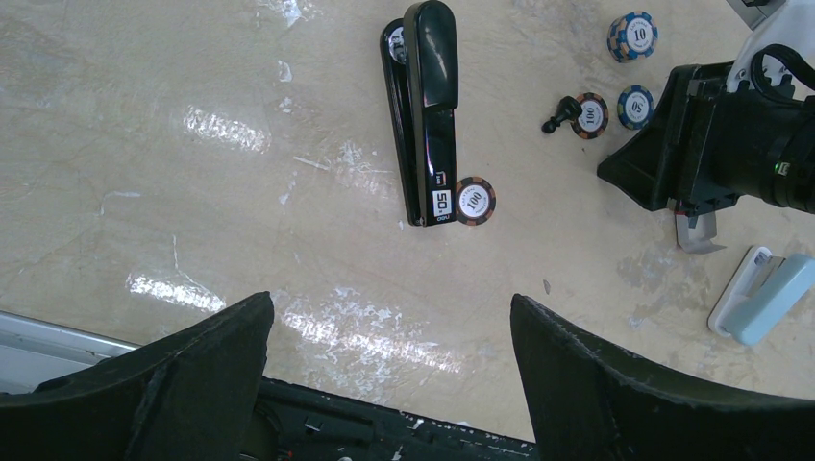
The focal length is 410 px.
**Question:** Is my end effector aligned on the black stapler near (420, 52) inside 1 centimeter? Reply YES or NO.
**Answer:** NO

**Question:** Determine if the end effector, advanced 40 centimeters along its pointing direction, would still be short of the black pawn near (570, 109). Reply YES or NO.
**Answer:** NO

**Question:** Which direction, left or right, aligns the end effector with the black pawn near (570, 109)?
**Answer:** Right.

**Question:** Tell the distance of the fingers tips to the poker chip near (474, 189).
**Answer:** Something like 20.5 centimeters.

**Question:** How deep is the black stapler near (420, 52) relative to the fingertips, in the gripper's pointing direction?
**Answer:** Close to 16.4 centimeters.

